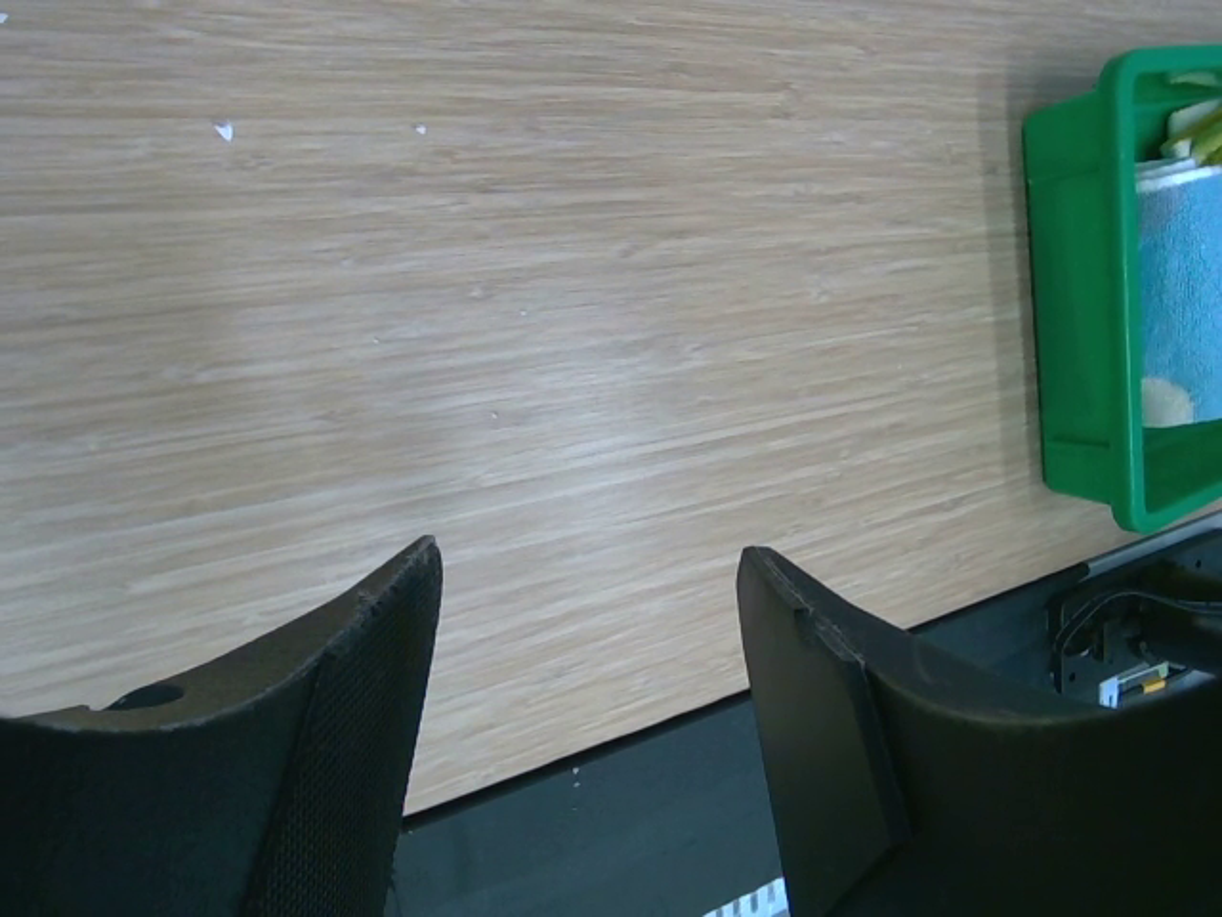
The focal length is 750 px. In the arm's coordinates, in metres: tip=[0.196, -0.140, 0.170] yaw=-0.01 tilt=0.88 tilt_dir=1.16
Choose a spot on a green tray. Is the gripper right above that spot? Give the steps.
Green tray: pixel (1156, 476)
Going straight down, the gripper lands at: (425, 476)
Error right in the image ≈ 0.409 m
Error up in the image ≈ -0.014 m
Image right, in the arm's axes = (cos(yaw), sin(yaw)) = (cos(-0.01), sin(-0.01)) = (1.000, -0.010)
Image up, in the arm's axes = (-sin(yaw), cos(yaw)) = (0.010, 1.000)
Move = error right · image right + error up · image up = 0.409 · (1.000, -0.010) + (-0.014) · (0.010, 1.000) = (0.409, -0.018) m
Target = tip + move = (0.196, -0.140) + (0.409, -0.018) = (0.605, -0.158) m
Distance to move = √(0.409² + (-0.018)²) = 0.409 m
Lined up (within 0.02 m)? 0.409 ≥ 0.02, so no
